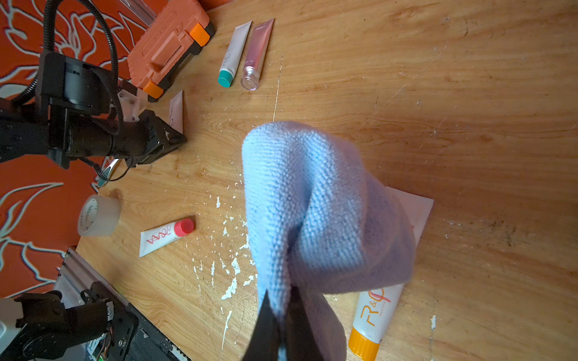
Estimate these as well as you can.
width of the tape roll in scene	9.9 cm.
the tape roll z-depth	48.0 cm.
